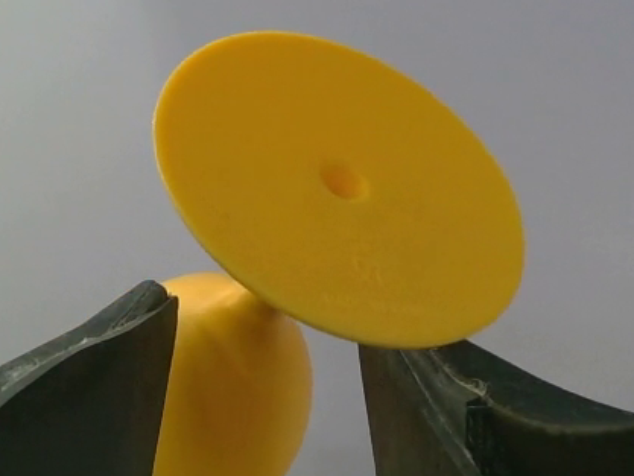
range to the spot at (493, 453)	6.6 centimetres
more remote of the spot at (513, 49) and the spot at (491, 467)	the spot at (513, 49)
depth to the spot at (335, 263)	9.7 centimetres
